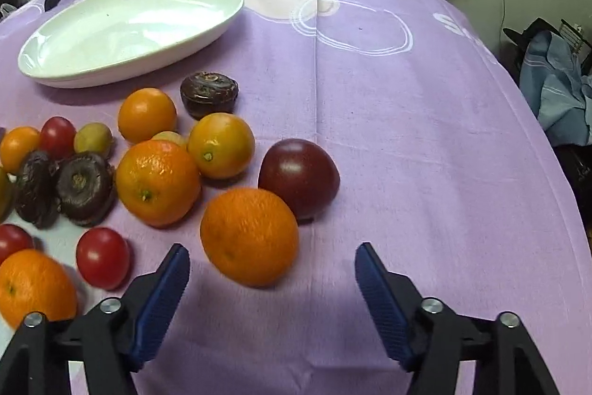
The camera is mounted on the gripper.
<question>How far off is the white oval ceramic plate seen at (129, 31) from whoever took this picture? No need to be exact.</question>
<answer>Estimated at 27 cm.</answer>
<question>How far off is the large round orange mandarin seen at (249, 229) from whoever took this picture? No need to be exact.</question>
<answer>Estimated at 11 cm.</answer>
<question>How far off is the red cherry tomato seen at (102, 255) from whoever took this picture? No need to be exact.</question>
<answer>Estimated at 11 cm.</answer>
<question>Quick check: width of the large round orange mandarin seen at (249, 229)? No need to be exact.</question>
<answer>About 4 cm, judging by the image.</answer>
